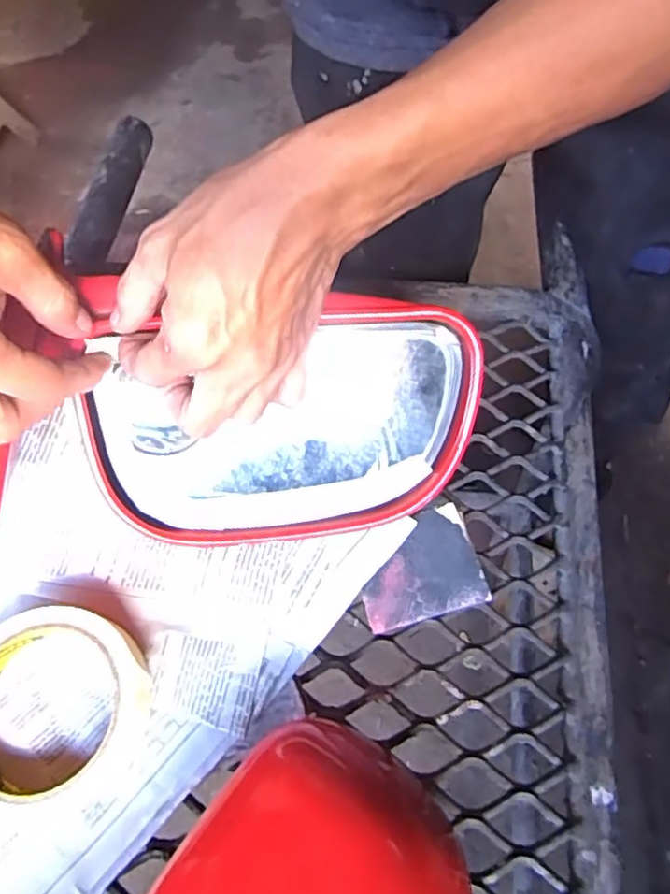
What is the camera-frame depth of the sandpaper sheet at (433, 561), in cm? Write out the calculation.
Edges: (359, 598), (477, 557)
True size across the line of sight: about 7.0 cm
Size in pixels = sqrt((477 - 359)^2 + (598 - 557)^2) = 125 px
Focal length: about 640 px
Distance = focal length * true size / size in pixels = 640 * 7.0 / 125 = 35.8 cm
